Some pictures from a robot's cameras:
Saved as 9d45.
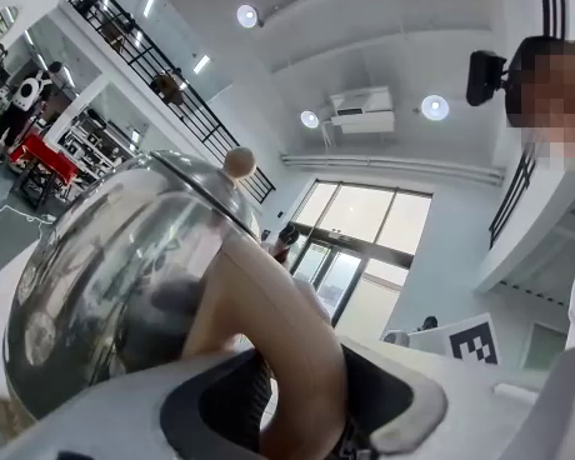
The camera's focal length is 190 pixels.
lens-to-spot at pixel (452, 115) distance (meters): 3.03
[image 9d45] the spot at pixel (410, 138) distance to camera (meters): 4.18
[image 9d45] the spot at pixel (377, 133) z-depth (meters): 4.73
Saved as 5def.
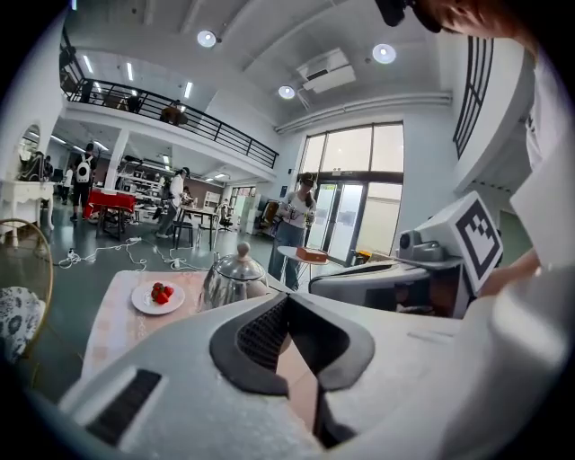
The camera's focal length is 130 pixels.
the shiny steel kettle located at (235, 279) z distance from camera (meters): 0.20
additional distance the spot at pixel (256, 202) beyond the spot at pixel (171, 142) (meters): 2.34
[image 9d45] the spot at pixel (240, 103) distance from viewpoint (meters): 5.01
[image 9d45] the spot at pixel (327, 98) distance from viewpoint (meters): 4.75
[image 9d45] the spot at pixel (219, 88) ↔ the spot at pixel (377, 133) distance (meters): 4.95
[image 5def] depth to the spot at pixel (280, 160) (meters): 5.42
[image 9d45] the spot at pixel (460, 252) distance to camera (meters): 2.73
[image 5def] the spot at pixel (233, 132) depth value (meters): 4.08
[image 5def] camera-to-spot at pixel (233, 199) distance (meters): 6.71
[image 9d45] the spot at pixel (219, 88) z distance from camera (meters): 5.17
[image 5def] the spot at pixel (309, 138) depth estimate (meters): 4.91
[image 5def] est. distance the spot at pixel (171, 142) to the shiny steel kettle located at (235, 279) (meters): 4.69
